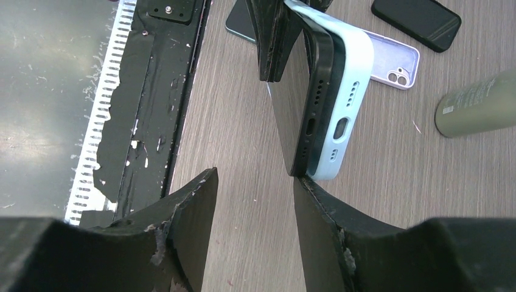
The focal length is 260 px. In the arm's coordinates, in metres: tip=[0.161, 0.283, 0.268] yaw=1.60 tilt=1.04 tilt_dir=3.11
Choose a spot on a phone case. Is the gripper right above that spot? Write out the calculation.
Phone case: pixel (397, 56)
Going straight down, the gripper lands at: (240, 182)
Offset right in the image ≈ 0.261 m
Offset up in the image ≈ 0.214 m
Image right, in the arm's axes = (cos(yaw), sin(yaw)) = (cos(1.60), sin(1.60)) = (-0.029, 1.000)
Image up, in the arm's axes = (-sin(yaw), cos(yaw)) = (-1.000, -0.029)
Move = offset right × image right + offset up × image up = 0.261 × (-0.029, 1.000) + 0.214 × (-1.000, -0.029) = (-0.222, 0.255) m
Goal = tip + move = (0.161, 0.283) + (-0.222, 0.255) = (-0.061, 0.538) m
Distance to move = √((-0.222)² + 0.255²) = 0.338 m
Lined up (within 0.02 m)? 0.338 ≥ 0.02, so no
